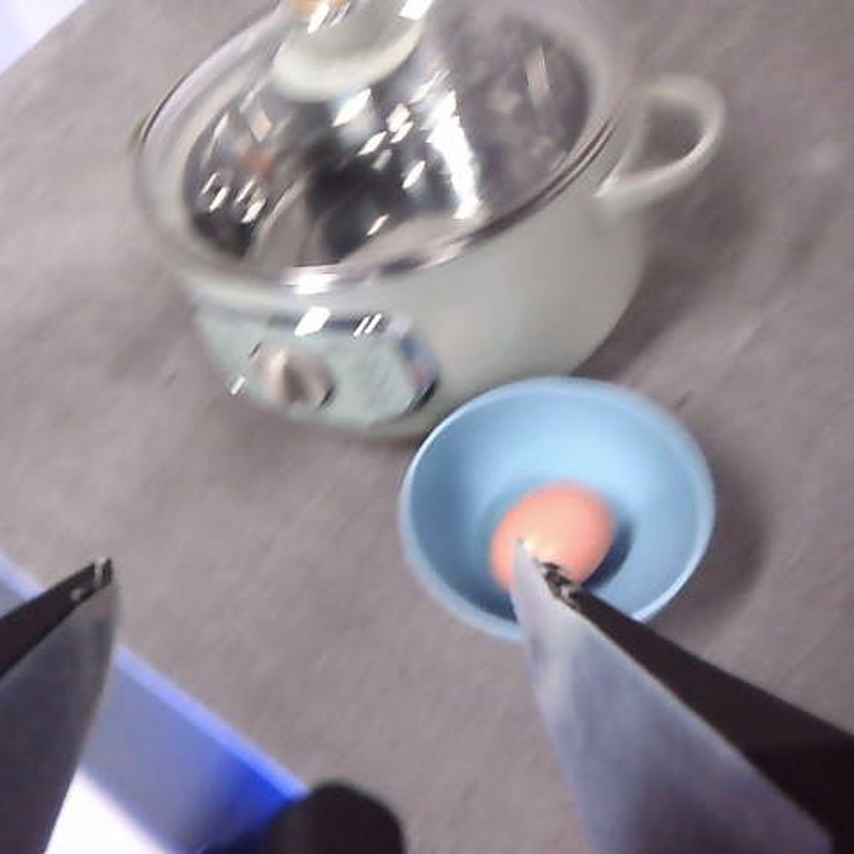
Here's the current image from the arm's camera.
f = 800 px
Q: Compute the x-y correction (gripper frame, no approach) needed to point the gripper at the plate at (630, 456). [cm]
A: You'd move 13.8cm right and 7.0cm down.
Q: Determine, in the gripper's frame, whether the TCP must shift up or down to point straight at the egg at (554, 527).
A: You'd move down.
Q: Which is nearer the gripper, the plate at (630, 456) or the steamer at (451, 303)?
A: Pretty sure it's the steamer.
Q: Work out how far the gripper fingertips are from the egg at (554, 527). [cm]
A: About 22.9cm from the egg at (554, 527).
